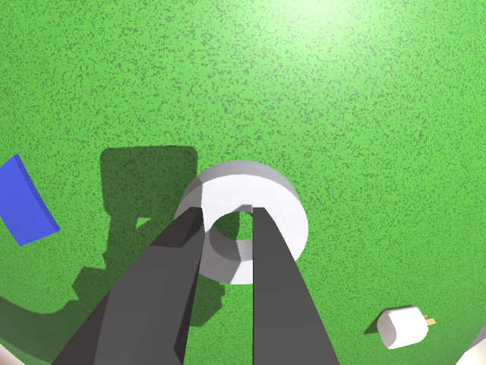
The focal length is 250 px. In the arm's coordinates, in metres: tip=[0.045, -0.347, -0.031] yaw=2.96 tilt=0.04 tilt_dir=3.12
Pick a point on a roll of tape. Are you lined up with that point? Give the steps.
Roll of tape: at (242, 195)
Where the gripper would land: (228, 208)
Error right in the picture ≈ 0.007 m
Error up in the picture ≈ 0.007 m
Picture right, in the arm's axes = (cos(yaw), sin(yaw)) = (cos(2.96), sin(2.96)) = (-0.984, 0.181)
Picture up, in the arm's axes = (-sin(yaw), cos(yaw)) = (-0.181, -0.984)
Move = error right × picture right + error up × picture up = 0.007 × (-0.984, 0.181) + 0.007 × (-0.181, -0.984) = (-0.008, -0.006) m
Target = tip + move = (0.045, -0.347) + (-0.008, -0.006) = (0.037, -0.353) m
Length of the move = √((-0.008)² + (-0.006)²) = 0.010 m
Lined up (within 0.02 m)? 0.010 < 0.02, so yes
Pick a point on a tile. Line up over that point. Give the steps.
Tile: at (23, 204)
Where the gripper would land: (228, 208)
Error right in the picture ≈ -0.152 m
Error up in the picture ≈ -0.008 m
Picture right, in the arm's axes = (cos(yaw), sin(yaw)) = (cos(2.96), sin(2.96)) = (-0.984, 0.181)
Picture up, in the arm's axes = (-sin(yaw), cos(yaw)) = (-0.181, -0.984)
Move = error right × picture right + error up × picture up = -0.152 × (-0.984, 0.181) + (-0.008) × (-0.181, -0.984) = (0.151, -0.020) m
Target = tip + move = (0.045, -0.347) + (0.151, -0.020) = (0.196, -0.367) m
Length of the move = √(0.151² + (-0.020)²) = 0.152 m
Lined up before the move (within 0.02 m)? 0.152 ≥ 0.02, so no
